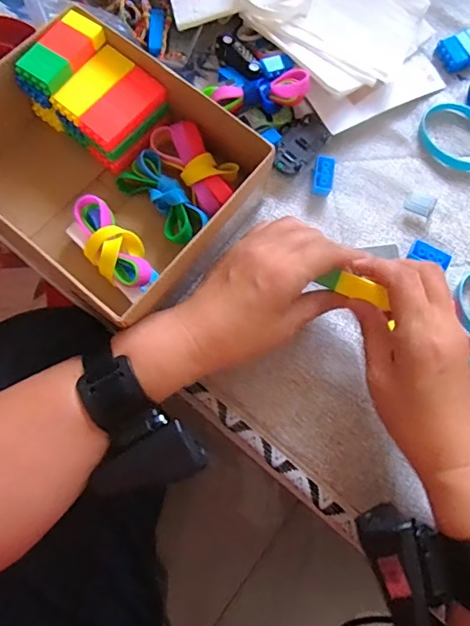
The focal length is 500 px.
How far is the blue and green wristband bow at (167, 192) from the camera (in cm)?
40.1
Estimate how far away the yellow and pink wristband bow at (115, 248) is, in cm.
37.6
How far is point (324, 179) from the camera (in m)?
0.43
